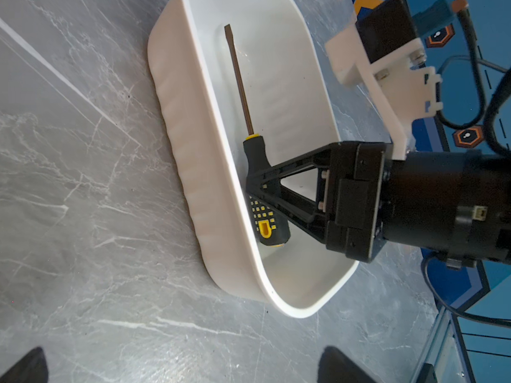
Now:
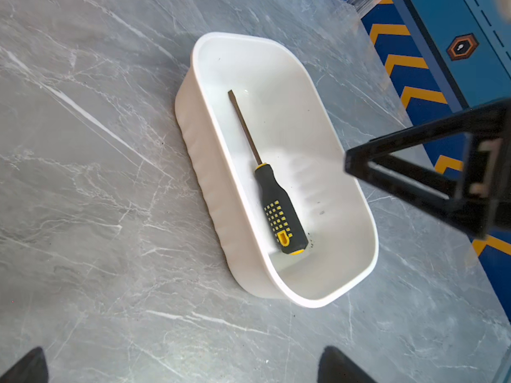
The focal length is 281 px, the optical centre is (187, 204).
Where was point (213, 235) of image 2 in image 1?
[186, 220]
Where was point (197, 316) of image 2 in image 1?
[164, 322]
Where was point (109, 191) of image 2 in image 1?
[50, 157]
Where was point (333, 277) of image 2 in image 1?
[316, 274]
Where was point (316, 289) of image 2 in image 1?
[300, 291]
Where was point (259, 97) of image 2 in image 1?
[247, 55]
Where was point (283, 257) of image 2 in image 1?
[263, 249]
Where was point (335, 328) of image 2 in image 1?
[304, 321]
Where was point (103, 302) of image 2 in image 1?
[37, 314]
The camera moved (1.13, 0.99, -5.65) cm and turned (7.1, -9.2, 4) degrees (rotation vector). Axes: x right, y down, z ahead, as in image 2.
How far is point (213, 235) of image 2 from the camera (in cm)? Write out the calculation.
Match in image 1: (186, 220)
Lens distortion: small
Without the rotation = (186, 220) rotated by (-7.1, 9.2, -4) degrees = (234, 254)
Parallax in x = 234 - 213 = 21 px
Pixels from centre = 234 - 187 = 47 px
Depth = (focal length * move right - pixels from centre * move ahead) / parallax = (281 * 1.13 - 47 * (-5.65)) / 21 = (317.53 - (-265.55)) / 21 = 583.08 / 21 = 27.8 cm
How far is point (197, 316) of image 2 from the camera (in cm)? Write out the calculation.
Match in image 1: (164, 322)
Lens distortion: small, but non-square pixels can throw off triangulation
Depth: about 23.8 cm
